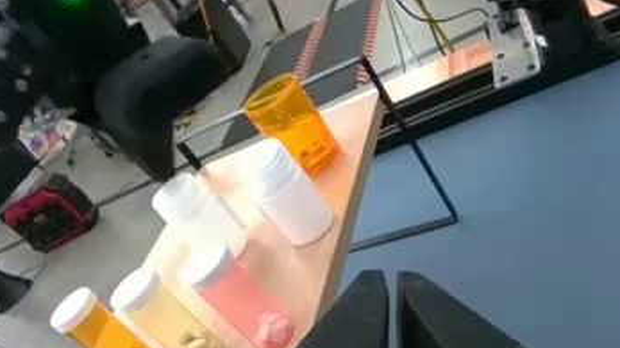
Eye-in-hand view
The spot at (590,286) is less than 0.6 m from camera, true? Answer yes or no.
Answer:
yes
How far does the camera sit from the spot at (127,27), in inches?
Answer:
13.1 in
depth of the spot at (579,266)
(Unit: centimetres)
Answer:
40.6 cm
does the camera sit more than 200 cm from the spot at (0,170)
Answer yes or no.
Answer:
yes
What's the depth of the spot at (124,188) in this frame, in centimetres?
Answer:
367.1 cm
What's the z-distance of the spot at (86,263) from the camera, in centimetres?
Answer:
316.2 cm
